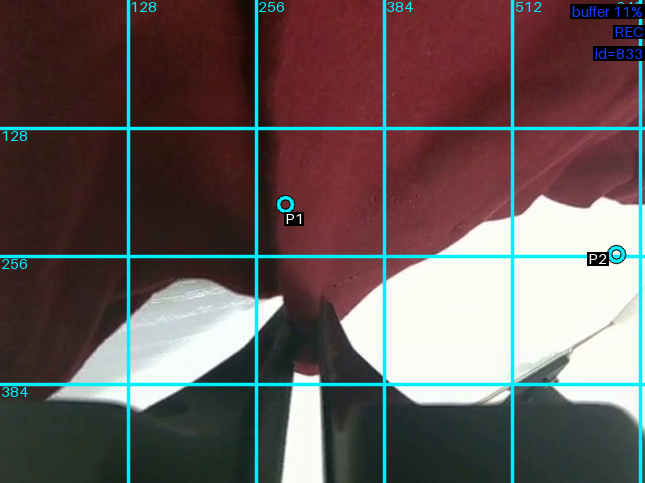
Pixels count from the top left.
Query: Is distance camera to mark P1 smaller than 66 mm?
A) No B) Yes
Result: A) No
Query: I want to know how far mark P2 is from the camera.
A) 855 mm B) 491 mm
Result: B) 491 mm
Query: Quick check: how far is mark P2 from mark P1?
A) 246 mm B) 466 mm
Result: B) 466 mm
